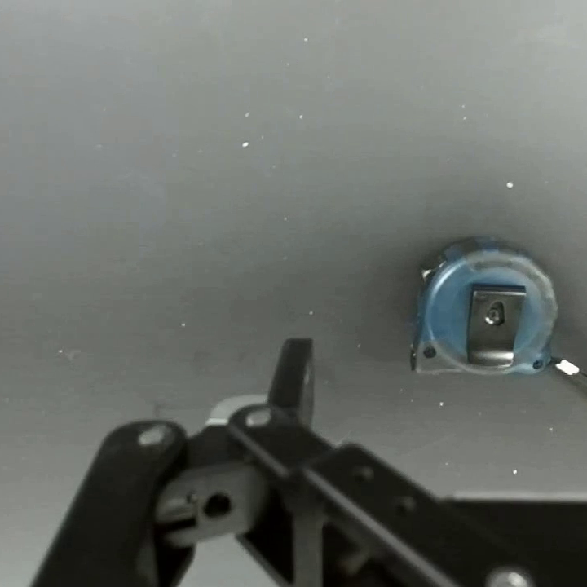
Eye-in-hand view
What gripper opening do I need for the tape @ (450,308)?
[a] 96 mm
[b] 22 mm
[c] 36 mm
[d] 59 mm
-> d
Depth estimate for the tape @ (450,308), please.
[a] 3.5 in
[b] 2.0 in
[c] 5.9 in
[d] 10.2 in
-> d
